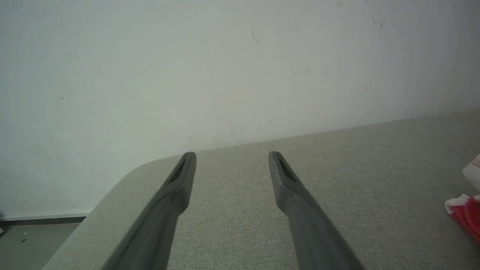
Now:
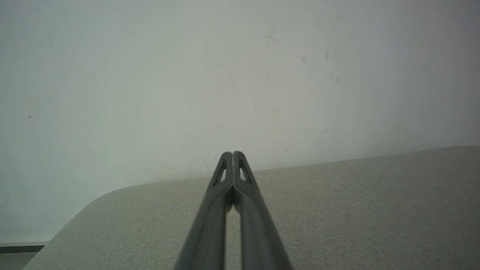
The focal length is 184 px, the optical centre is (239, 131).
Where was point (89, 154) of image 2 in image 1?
[121, 130]
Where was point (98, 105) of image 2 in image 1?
[122, 81]
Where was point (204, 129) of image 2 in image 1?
[229, 97]
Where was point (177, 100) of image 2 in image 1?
[199, 68]
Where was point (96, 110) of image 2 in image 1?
[122, 85]
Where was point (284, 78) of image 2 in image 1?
[314, 31]
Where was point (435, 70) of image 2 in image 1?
out of view
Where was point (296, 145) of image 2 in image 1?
[330, 109]
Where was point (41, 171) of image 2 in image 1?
[81, 149]
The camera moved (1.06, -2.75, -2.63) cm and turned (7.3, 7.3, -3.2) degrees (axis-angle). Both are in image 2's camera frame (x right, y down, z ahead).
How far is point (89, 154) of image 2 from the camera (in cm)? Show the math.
In image 1: (121, 130)
Lens distortion: small
With the camera's turn undone = (121, 130) rotated by (-7.3, -7.3, 3.2) degrees = (84, 147)
Parallax in y = 147 - 154 = -7 px, too small to triangulate
Estimated depth ~ 58.7 cm
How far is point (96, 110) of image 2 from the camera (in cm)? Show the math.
In image 1: (122, 85)
Lens distortion: small
With the camera's turn undone = (122, 85) rotated by (-7.3, -7.3, 3.2) degrees = (92, 99)
Parallax in y = 99 - 110 = -11 px
Pixels from centre = 99 - 131 = -32 px
Depth = (focal length * move down - pixels from centre * move ahead) / parallax = (184 * (-2.75) - (-32) * (-2.63)) / (-11) = (-506 - 84.16) / (-11) = -590.16 / (-11) = 53.7 cm
